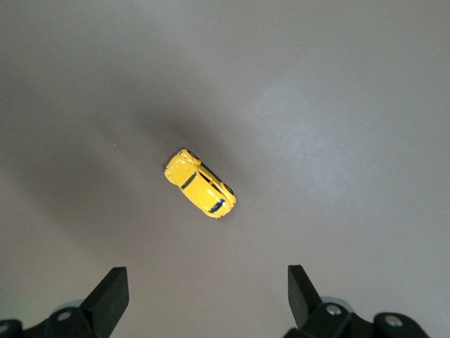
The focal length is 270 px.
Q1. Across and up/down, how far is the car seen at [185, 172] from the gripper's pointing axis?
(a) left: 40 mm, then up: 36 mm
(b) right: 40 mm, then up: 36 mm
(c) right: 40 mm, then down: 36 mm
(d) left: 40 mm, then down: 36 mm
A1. a

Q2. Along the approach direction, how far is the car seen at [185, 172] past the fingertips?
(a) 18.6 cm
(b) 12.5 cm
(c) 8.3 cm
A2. a

